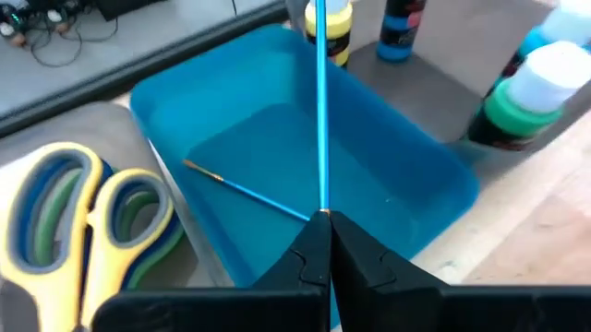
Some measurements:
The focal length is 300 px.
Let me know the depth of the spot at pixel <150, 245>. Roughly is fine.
roughly 169 millimeters

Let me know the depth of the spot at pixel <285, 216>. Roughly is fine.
roughly 213 millimeters

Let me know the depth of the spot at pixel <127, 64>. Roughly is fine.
roughly 283 millimeters

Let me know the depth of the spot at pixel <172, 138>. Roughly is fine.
roughly 228 millimeters

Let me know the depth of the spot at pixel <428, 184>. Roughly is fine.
roughly 180 millimeters

